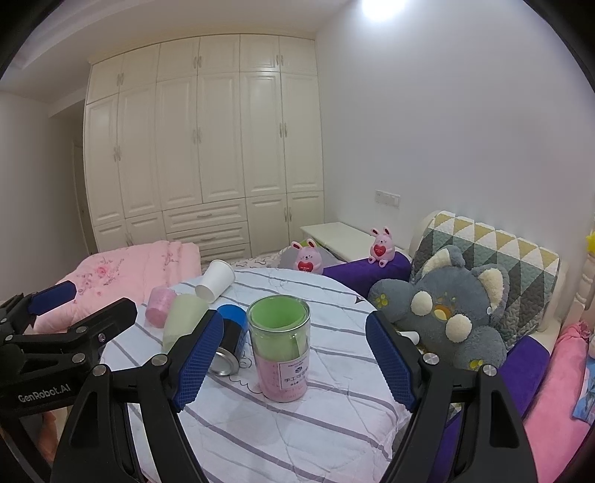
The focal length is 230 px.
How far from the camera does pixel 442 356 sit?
604mm

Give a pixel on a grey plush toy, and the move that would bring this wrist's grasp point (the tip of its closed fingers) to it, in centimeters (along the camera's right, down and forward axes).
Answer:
(450, 316), offset (51.9, 16.8, 48.2)

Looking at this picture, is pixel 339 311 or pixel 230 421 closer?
pixel 230 421

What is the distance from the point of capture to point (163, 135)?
1.601 metres

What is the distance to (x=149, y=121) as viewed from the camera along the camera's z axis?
1.499m

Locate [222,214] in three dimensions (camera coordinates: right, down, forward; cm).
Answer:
(-65.0, -37.1, 203.4)

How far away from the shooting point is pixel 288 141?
200.3 centimetres

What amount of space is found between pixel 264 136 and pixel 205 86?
77.1cm

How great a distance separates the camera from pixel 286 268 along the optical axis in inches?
54.98

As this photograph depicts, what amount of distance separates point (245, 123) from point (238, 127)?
73mm

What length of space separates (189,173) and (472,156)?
2073 mm

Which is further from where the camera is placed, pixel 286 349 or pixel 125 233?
pixel 125 233

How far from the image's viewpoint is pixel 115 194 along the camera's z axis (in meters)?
1.601

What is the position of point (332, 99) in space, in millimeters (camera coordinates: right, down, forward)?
(358, -1418, 1727)

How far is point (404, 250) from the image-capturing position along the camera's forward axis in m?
1.093

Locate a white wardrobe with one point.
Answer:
(201, 149)

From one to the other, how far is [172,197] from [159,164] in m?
0.345

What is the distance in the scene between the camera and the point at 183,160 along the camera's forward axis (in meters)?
1.749

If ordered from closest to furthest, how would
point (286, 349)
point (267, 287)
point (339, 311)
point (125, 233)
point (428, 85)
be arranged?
point (286, 349) → point (339, 311) → point (267, 287) → point (428, 85) → point (125, 233)
